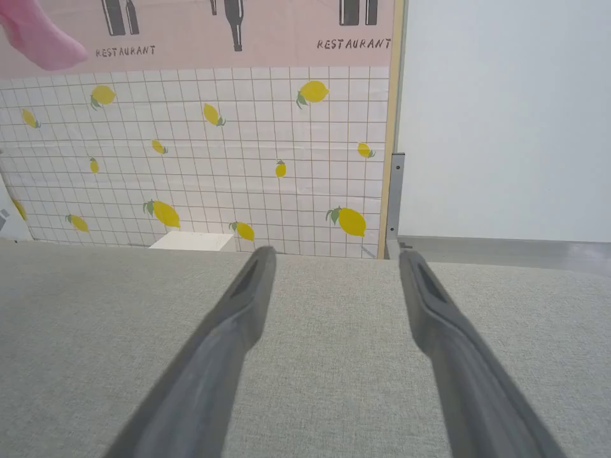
| point [298, 104] or point [350, 251] nearer camera | point [298, 104] |
| camera range to the panel at [205, 159] | 924 mm |
| the plain white wall at [555, 114] distance from viewpoint | 821 mm |
| the panel at [205, 159] / point [155, 170] distance | 169 mm |
| depth of point [304, 409] | 221 mm |
| point [515, 112] camera range | 840 mm |
| farther object (point [154, 402] | point [155, 170]) | point [155, 170] |
| distance from the plain white wall at [555, 114] to point [304, 409] | 1024 mm |
